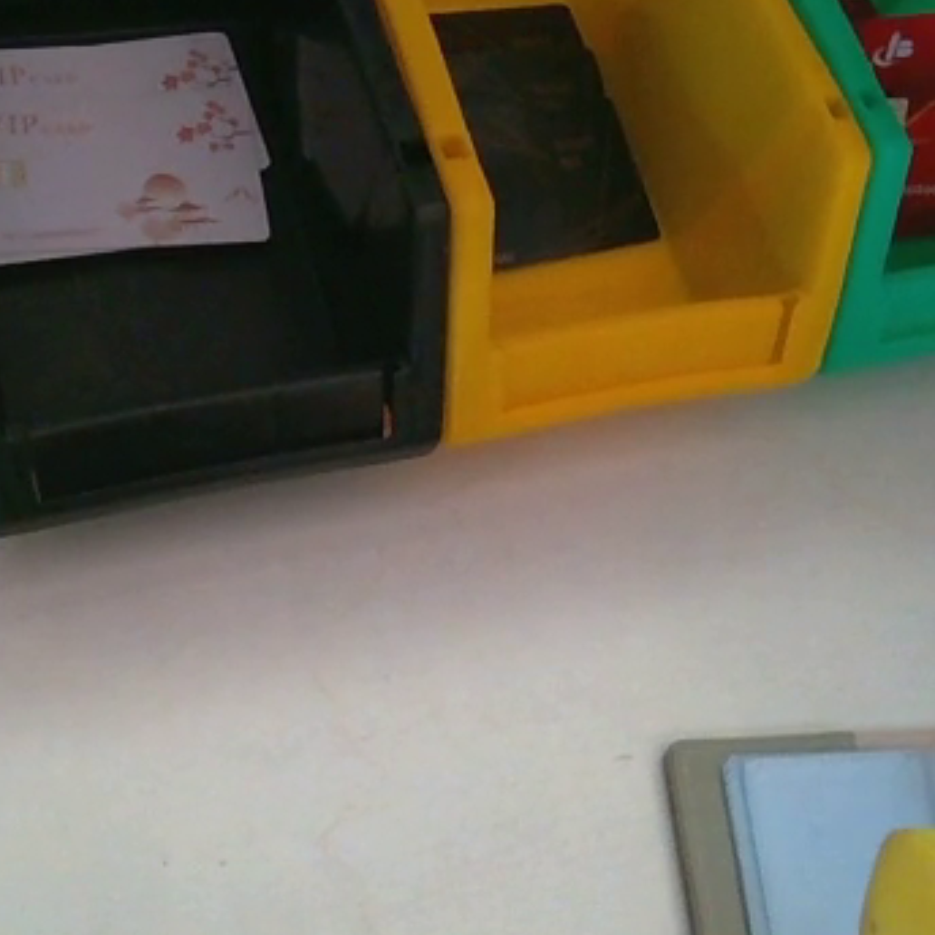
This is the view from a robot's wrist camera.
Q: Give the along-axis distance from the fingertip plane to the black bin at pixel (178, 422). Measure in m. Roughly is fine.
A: around 0.17m
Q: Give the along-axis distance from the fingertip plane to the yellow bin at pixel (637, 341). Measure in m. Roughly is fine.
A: around 0.21m
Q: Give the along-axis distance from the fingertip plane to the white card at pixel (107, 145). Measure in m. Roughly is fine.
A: around 0.26m
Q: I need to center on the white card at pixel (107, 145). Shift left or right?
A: left
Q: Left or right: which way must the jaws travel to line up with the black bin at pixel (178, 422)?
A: left
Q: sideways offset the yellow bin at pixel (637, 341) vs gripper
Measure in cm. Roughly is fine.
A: right 9cm
